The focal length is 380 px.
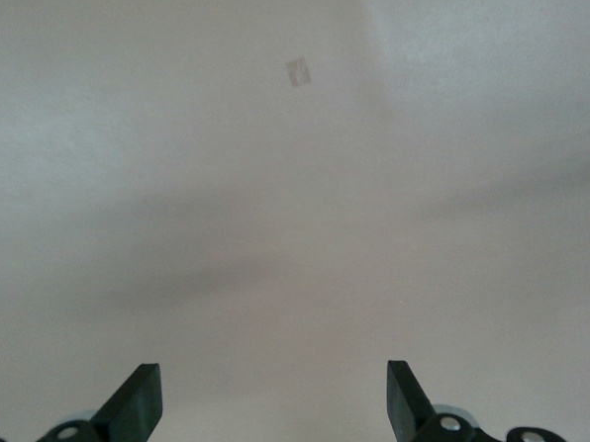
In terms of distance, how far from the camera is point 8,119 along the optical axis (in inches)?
18.52

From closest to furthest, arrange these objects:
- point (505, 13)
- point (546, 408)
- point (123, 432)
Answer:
1. point (123, 432)
2. point (505, 13)
3. point (546, 408)

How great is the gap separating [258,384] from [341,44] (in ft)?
1.562

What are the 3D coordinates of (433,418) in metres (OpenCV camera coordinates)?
(0.039, 0.056, 0.107)

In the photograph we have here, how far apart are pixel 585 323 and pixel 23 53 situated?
0.820 metres

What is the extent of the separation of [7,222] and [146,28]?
0.310m

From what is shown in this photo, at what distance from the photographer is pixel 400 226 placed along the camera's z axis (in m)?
0.506

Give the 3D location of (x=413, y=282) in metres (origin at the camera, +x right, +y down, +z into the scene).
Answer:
(0.163, 0.085, 0.526)

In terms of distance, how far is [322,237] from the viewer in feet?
1.671

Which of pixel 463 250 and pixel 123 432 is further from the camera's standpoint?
pixel 463 250

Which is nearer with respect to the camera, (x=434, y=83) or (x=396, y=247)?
(x=434, y=83)

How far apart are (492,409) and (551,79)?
0.479 m

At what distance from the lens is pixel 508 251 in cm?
51.5

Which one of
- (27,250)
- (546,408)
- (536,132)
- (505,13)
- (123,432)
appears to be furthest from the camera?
(546,408)

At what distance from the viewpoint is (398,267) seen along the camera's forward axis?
1.707 feet

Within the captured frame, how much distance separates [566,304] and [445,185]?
0.840 feet

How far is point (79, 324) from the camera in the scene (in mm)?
540

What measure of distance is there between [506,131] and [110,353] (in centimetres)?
61.7

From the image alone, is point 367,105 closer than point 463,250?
Yes

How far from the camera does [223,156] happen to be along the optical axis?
48.2cm

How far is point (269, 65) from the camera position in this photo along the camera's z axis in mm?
457

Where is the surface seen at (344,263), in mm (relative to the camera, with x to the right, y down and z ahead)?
(68, 58, 518)

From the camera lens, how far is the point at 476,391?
57.0 cm
